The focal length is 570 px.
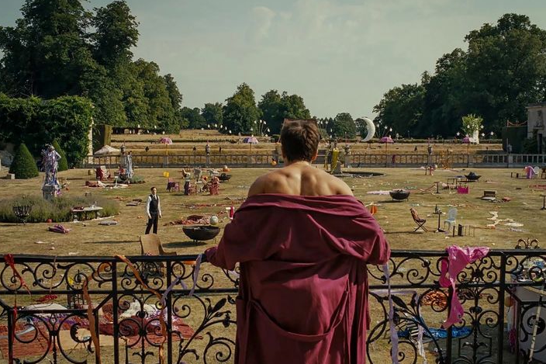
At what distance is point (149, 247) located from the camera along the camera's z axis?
42.9ft

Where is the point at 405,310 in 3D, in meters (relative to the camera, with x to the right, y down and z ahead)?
(1.20, 1.16, 5.17)

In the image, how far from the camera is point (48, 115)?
47298 mm

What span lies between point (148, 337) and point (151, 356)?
67 cm

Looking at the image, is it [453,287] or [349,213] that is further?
[453,287]

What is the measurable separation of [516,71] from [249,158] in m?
38.3

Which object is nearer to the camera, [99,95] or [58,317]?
[58,317]

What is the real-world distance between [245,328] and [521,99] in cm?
7644

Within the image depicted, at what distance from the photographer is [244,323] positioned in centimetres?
366

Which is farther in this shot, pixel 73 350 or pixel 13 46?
pixel 13 46

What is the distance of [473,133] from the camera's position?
7293 centimetres

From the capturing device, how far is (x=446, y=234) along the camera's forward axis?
18.5m

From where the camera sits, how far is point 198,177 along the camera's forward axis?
35575 mm

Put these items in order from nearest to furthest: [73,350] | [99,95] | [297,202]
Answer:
1. [297,202]
2. [73,350]
3. [99,95]

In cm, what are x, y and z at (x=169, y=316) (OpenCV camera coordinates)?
(-92, 119, 505)

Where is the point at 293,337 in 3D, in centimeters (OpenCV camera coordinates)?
(12, 94, 344)

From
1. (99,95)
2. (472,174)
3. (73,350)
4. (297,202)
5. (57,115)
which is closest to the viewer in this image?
(297,202)

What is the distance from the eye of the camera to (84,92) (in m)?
60.6

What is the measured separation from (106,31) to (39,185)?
32647 mm

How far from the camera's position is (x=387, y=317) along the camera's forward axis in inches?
218

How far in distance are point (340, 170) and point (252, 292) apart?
41.8 m

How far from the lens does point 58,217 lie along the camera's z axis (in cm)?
2159

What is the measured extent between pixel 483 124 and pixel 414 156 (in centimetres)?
2170
